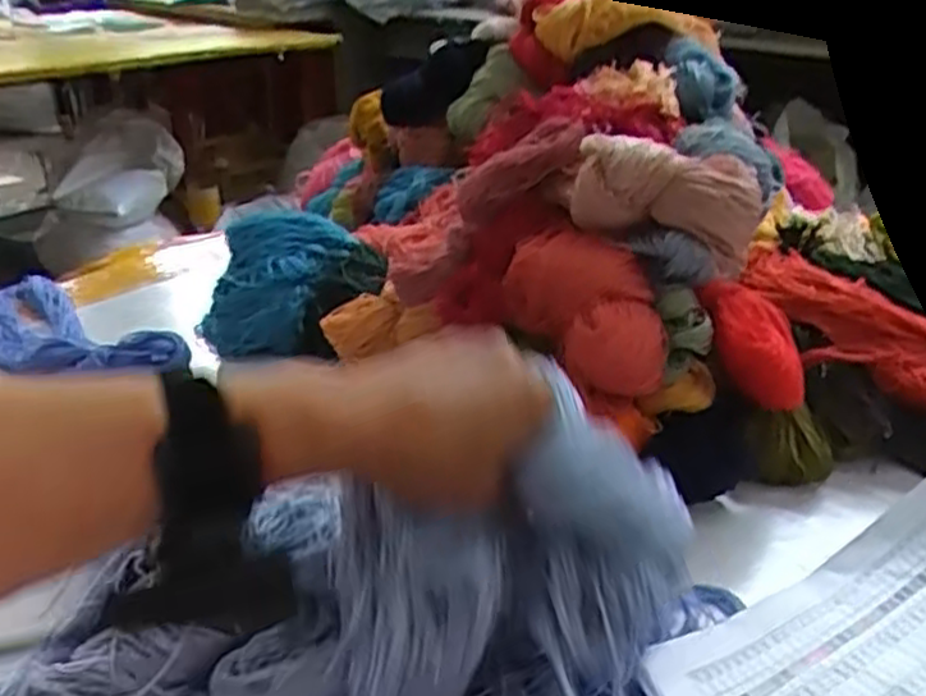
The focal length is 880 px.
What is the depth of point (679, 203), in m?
0.570
